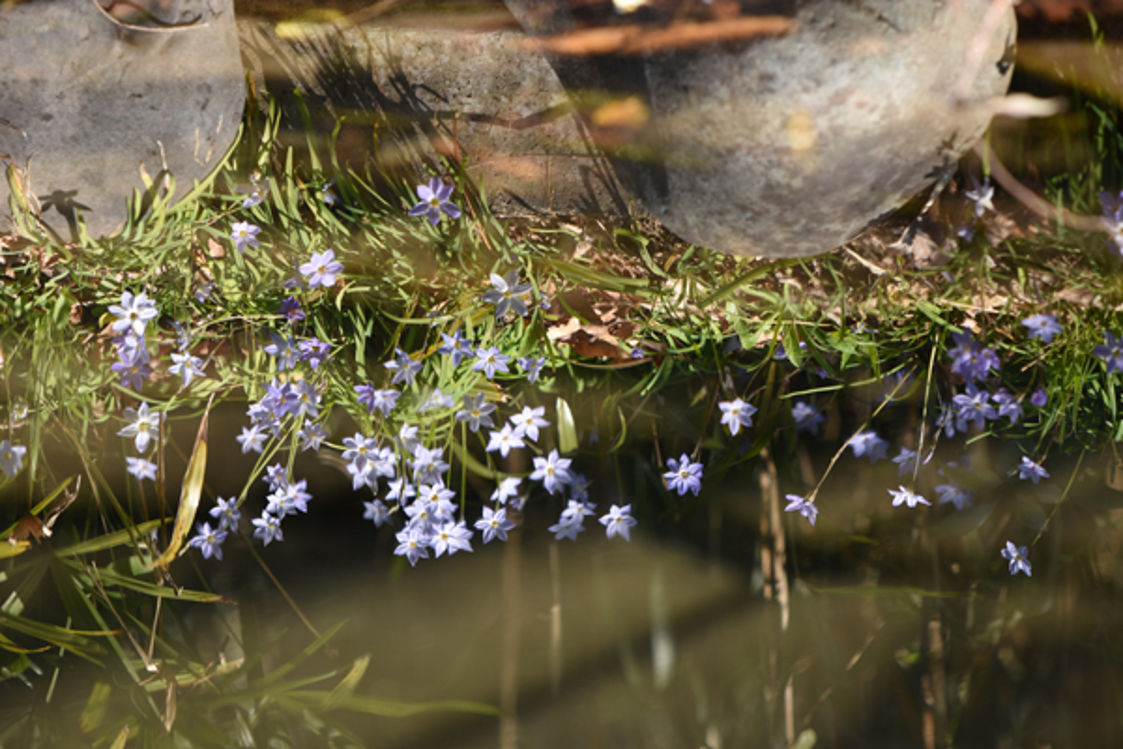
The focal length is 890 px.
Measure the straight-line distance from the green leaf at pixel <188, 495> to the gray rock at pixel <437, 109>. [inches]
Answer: The distance is about 14.4 in.
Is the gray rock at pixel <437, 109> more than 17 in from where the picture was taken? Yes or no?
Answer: yes
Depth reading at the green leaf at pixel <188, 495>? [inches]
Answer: About 28.1 in.
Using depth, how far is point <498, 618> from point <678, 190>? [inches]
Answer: I get 18.7 in.
